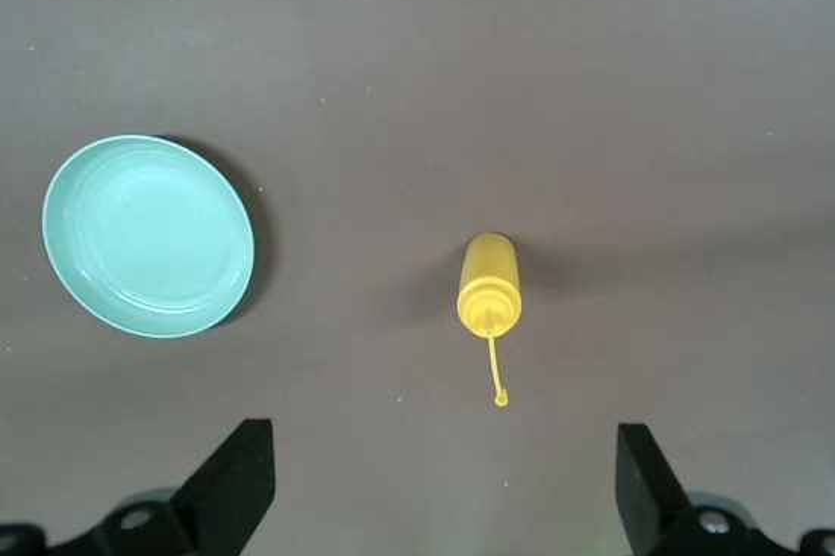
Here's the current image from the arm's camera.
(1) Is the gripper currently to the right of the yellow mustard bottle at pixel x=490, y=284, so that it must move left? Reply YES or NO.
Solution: NO
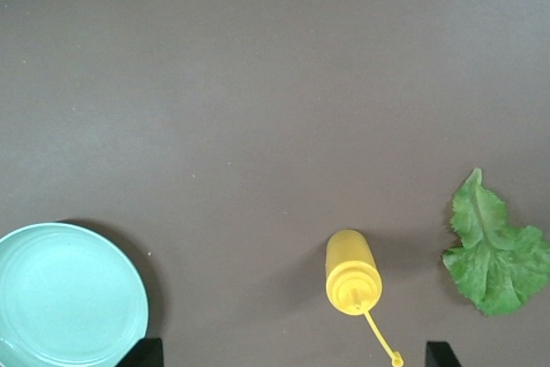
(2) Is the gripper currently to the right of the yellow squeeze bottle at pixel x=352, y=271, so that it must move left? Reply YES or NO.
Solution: NO
